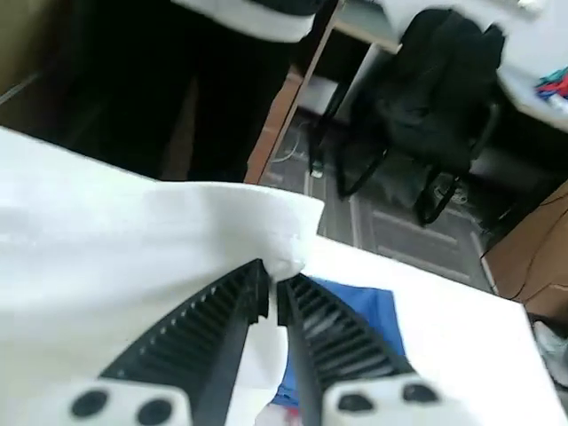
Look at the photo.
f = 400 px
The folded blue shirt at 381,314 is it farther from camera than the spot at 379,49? nope
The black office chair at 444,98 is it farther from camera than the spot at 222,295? yep
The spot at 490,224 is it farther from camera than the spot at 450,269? yep
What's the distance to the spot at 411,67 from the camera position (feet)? ~6.3 feet
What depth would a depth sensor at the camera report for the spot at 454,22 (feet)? ~6.1 feet
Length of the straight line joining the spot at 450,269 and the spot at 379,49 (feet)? ~3.7 feet
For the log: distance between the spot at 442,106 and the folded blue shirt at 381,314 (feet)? ~5.9 feet
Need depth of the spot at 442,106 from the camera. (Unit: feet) ~6.5 feet
